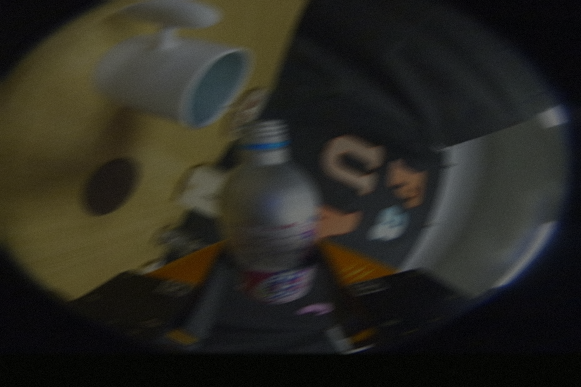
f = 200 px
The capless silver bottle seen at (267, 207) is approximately 58 millimetres in width.
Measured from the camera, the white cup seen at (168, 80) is 86 millimetres away.
